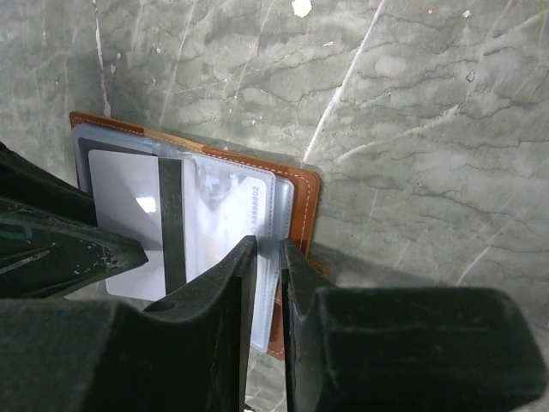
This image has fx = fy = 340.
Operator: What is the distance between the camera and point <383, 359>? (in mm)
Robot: 30mm.
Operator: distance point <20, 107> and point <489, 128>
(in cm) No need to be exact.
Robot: 28cm.
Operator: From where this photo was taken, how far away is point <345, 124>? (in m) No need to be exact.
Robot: 0.13m.
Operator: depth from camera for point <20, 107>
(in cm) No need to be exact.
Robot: 23cm.
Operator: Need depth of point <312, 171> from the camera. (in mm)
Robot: 141mm.
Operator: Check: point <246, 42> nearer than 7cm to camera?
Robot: No.
